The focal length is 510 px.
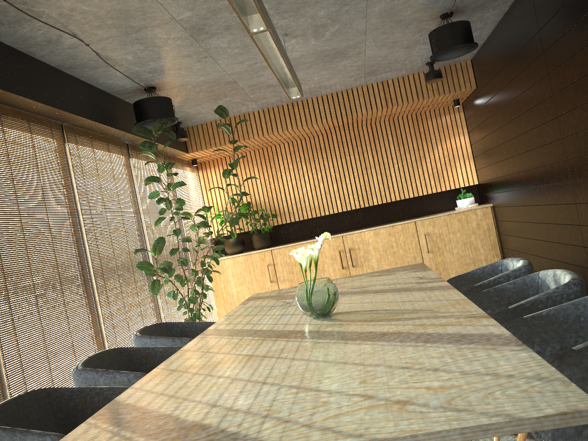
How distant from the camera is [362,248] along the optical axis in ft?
27.9

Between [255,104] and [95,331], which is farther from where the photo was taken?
[255,104]

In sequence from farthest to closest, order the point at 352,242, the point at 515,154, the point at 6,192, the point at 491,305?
the point at 352,242
the point at 515,154
the point at 6,192
the point at 491,305

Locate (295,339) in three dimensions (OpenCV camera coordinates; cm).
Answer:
(1, 67, 288)

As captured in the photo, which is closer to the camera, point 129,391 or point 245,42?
point 129,391

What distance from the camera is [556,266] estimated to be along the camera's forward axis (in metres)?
5.93

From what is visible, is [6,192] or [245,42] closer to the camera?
[6,192]

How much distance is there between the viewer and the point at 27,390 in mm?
3959

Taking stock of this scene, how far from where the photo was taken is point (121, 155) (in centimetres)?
644

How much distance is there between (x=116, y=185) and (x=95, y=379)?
3.31 meters

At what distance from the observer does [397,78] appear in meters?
7.88

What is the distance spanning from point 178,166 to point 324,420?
7.31 meters

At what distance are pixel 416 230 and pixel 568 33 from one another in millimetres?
4324

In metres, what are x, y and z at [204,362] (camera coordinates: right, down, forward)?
(-0.49, 0.77, 2.77)

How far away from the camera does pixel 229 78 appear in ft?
20.6

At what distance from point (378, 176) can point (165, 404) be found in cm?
738

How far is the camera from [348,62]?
21.7ft

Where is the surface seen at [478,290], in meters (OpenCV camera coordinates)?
(1.38, 0.52, 3.81)

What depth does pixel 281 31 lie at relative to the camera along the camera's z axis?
5.10 m

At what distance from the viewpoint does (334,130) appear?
8.96 metres

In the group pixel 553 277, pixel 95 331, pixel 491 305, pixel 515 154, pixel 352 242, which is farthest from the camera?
pixel 352 242

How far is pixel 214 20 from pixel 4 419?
11.4 feet

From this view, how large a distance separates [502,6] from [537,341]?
4.42m
